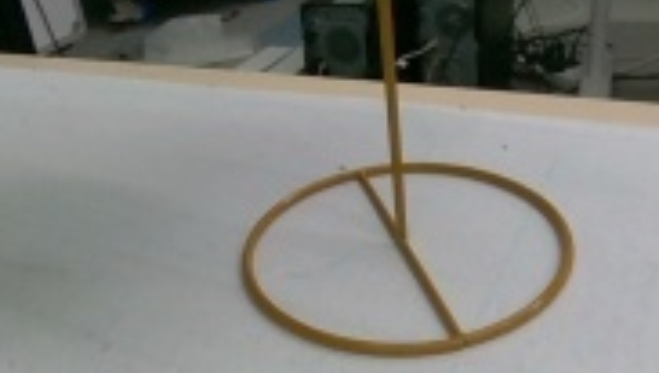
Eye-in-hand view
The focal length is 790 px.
Let me know how far beyond the spot at (x=269, y=349) the spot at (x=276, y=186) sits along the viewing direction. A rough figure will do.
=> about 13cm
Let me know how far beyond the spot at (x=523, y=251) the spot at (x=237, y=168) sits along the viewing direction. A rough figure will do.
=> about 11cm
Let me know how far beyond the spot at (x=363, y=353) the spot at (x=439, y=193) sits along the viewing direction. A rough figure will do.
=> about 11cm
